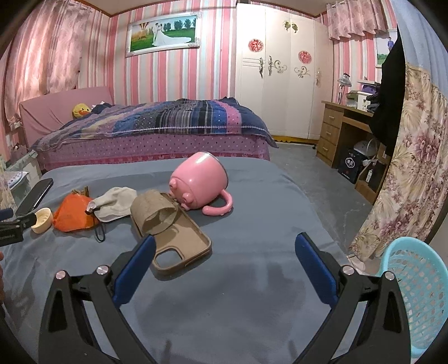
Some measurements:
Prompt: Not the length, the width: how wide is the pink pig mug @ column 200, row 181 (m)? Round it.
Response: Looks like 0.10 meters.

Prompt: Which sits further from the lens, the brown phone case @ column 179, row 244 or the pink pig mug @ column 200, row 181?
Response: Looks like the pink pig mug.

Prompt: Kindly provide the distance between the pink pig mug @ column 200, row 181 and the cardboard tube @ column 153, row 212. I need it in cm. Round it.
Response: ~8 centimeters

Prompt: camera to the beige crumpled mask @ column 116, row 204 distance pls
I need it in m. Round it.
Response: Around 0.23 meters.

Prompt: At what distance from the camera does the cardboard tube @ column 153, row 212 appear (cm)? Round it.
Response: I'd estimate 19 centimeters.

